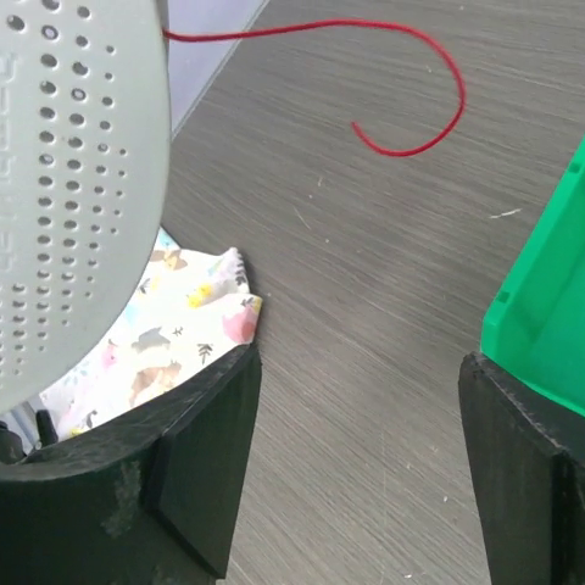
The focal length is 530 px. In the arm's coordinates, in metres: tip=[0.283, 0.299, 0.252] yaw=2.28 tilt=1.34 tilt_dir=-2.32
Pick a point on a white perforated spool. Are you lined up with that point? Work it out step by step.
White perforated spool: at (14, 94)
Going straight down, the gripper lands at: (520, 464)
Offset right in the image ≈ -0.016 m
Offset up in the image ≈ 0.021 m
Image right, in the arm's axes = (cos(yaw), sin(yaw)) = (cos(2.28), sin(2.28)) = (-0.651, 0.759)
Image up, in the arm's axes = (-sin(yaw), cos(yaw)) = (-0.759, -0.651)
Move = offset right · image right + offset up · image up = -0.016 · (-0.651, 0.759) + 0.021 · (-0.759, -0.651) = (-0.006, -0.026) m
Target = tip + move = (0.283, 0.299) + (-0.006, -0.026) = (0.277, 0.273) m
Distance to move = √((-0.006)² + (-0.026)²) = 0.027 m
Lined up (within 0.02 m)? 0.027 ≥ 0.02, so no
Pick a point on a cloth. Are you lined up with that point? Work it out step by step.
Cloth: at (189, 317)
Going straight down, the gripper lands at: (520, 464)
Offset right in the image ≈ -0.261 m
Offset up in the image ≈ 0.136 m
Image right, in the arm's axes = (cos(yaw), sin(yaw)) = (cos(2.28), sin(2.28)) = (-0.651, 0.759)
Image up, in the arm's axes = (-sin(yaw), cos(yaw)) = (-0.759, -0.651)
Move = offset right · image right + offset up · image up = -0.261 · (-0.651, 0.759) + 0.136 · (-0.759, -0.651) = (0.067, -0.287) m
Target = tip + move = (0.283, 0.299) + (0.067, -0.287) = (0.350, 0.012) m
Distance to move = √(0.067² + (-0.287)²) = 0.295 m
Lined up (within 0.02 m)? 0.295 ≥ 0.02, so no
